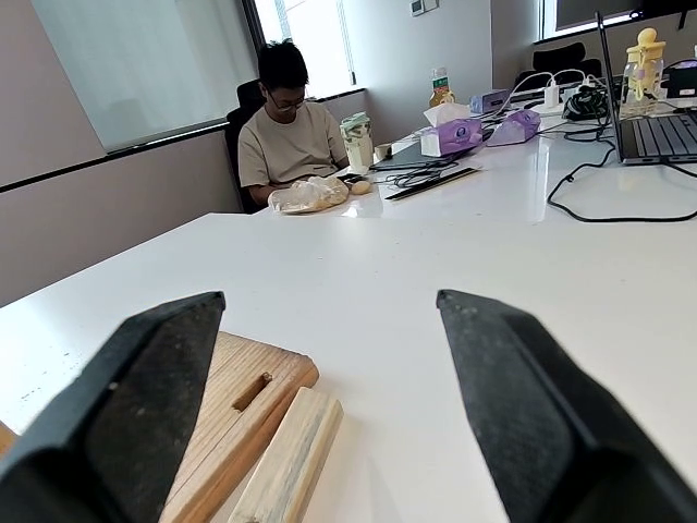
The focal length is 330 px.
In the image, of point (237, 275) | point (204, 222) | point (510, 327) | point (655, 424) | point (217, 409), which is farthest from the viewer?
point (204, 222)

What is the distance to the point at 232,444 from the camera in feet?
0.735

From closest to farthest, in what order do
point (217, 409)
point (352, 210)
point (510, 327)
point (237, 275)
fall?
point (510, 327)
point (217, 409)
point (237, 275)
point (352, 210)

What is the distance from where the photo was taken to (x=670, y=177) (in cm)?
47.0

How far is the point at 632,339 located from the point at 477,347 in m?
0.257

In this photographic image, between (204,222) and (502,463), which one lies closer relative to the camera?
(502,463)

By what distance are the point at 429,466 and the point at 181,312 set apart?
18.9cm

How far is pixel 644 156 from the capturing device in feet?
1.739

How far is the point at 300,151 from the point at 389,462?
133.8 cm

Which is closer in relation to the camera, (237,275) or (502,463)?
(502,463)

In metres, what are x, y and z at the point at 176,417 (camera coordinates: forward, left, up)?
(0.076, 0.037, -0.031)

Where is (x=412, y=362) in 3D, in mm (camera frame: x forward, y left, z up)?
(282, -63, -70)

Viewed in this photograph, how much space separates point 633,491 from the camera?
1.73 inches

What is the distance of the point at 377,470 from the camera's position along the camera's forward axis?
0.209 metres

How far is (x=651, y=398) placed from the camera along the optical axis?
0.207m

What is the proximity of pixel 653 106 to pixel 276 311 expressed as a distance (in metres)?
1.015

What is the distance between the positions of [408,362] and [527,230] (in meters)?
0.278

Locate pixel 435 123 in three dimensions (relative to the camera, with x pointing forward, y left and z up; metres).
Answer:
(0.811, -0.238, 0.385)

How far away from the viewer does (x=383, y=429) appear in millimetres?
233

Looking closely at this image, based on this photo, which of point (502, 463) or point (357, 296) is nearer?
point (502, 463)

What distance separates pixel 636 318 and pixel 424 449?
0.208 m

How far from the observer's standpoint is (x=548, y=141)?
31.12 inches

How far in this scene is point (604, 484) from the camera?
48 millimetres
